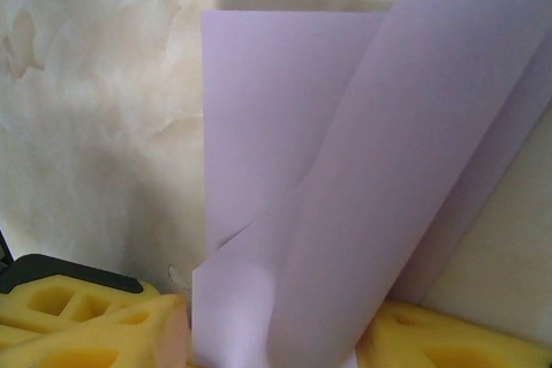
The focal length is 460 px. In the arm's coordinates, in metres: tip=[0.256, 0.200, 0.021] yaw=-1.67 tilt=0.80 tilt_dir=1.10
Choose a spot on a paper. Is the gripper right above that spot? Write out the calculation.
Paper: at (363, 133)
Going straight down, the gripper lands at: (276, 318)
Error right in the picture ≈ 0.020 m
Error up in the picture ≈ 0.041 m
Picture right, in the arm's axes = (cos(yaw), sin(yaw)) = (cos(-1.67), sin(-1.67)) = (-0.099, -0.995)
Picture up, in the arm's axes = (-sin(yaw), cos(yaw)) = (0.995, -0.099)
Move = error right · picture right + error up · picture up = 0.020 · (-0.099, -0.995) + 0.041 · (0.995, -0.099) = (0.039, -0.024) m
Goal = tip + move = (0.256, 0.200) + (0.039, -0.024) = (0.295, 0.176) m
Length of the move = √(0.039² + (-0.024)²) = 0.046 m
Lined up (within 0.02 m)? 0.046 ≥ 0.02, so no
